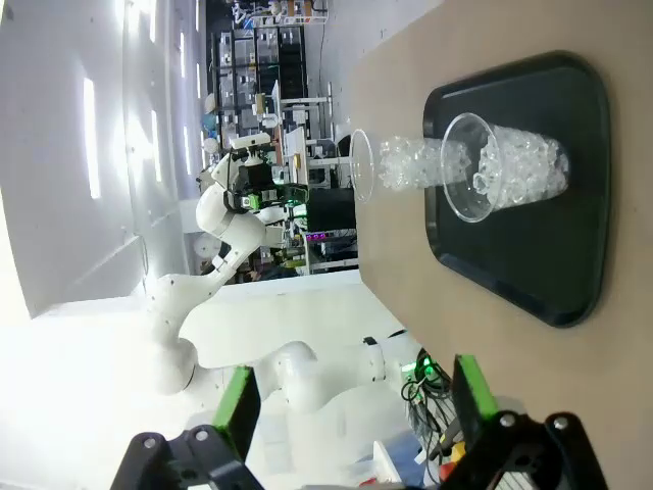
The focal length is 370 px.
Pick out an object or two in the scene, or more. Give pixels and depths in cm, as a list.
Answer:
- iced cups (509, 168): 26.4 cm

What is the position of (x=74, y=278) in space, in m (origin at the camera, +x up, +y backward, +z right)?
(-0.185, -2.511, -2.074)

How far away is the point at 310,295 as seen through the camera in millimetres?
1943

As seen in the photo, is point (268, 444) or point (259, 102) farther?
point (259, 102)

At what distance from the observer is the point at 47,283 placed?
7.001 feet

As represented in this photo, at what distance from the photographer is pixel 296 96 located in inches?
216.98

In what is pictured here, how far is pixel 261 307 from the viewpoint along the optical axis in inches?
74.07

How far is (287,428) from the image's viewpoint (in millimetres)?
2095

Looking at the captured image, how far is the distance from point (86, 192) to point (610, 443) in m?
3.593

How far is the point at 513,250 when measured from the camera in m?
0.388

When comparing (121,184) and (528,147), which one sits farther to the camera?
(121,184)

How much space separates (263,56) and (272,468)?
5659 mm

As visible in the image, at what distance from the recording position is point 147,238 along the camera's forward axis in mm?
4134

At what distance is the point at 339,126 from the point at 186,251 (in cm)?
315.9

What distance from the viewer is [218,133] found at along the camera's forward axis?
215.04 inches

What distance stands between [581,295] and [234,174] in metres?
0.637

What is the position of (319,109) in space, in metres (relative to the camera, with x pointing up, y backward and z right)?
(2.015, -4.781, -0.100)

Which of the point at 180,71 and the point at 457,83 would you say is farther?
the point at 180,71
